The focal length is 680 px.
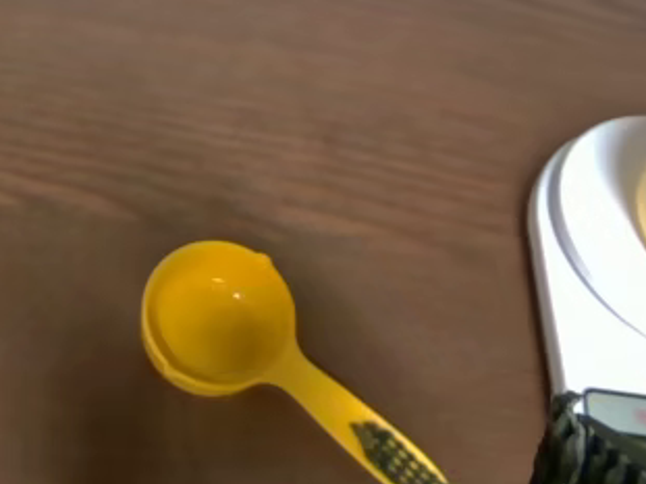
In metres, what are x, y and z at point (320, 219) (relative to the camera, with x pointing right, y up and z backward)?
(-0.002, 0.012, -0.351)

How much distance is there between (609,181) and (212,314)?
0.677 ft

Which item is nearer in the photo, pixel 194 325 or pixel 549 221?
pixel 194 325

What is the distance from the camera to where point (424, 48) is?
0.439m

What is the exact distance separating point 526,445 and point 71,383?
0.197 m

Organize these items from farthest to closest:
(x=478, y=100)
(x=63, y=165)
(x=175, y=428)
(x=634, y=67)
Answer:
(x=634, y=67) > (x=478, y=100) > (x=63, y=165) > (x=175, y=428)

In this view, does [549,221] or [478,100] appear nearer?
[549,221]

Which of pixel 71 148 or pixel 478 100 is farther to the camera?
pixel 478 100

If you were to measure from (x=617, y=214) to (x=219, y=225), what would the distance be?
0.192 m

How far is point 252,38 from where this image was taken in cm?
41.4

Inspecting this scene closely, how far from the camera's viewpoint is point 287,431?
28.8cm

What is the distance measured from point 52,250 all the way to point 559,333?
0.771ft

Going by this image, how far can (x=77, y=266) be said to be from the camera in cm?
30.7

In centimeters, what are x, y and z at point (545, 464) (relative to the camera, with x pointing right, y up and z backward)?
(3.1, -3.2, -10.3)

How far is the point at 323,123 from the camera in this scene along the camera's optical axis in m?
0.387

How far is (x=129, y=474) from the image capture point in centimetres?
26.4

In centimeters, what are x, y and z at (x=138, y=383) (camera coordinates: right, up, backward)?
(-8.0, -6.1, -28.5)

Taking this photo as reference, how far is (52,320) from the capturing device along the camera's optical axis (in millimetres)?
290

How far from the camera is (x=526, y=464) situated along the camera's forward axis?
30.3cm

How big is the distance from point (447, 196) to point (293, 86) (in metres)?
0.110

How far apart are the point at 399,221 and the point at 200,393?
0.141 metres

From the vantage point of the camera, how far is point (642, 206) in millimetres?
334

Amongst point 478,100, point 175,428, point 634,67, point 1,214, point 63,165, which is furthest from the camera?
point 634,67
